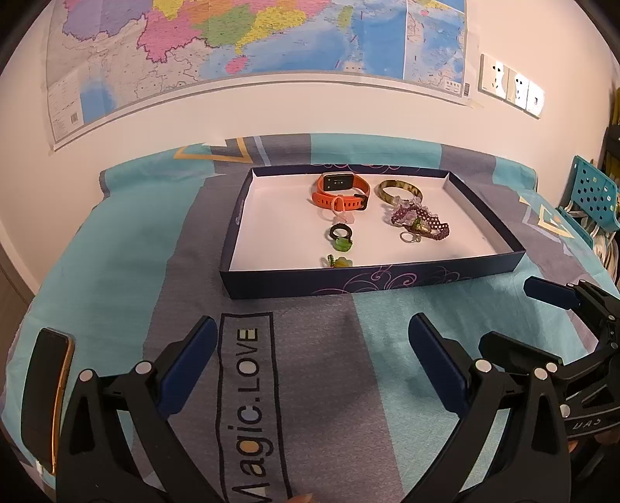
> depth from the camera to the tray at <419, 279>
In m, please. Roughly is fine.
approx. 0.18 m
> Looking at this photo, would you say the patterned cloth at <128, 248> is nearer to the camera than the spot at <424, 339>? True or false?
false
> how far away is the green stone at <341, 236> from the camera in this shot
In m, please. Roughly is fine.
approx. 0.22 m
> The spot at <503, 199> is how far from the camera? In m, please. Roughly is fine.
approx. 0.32 m
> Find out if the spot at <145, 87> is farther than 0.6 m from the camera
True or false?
false
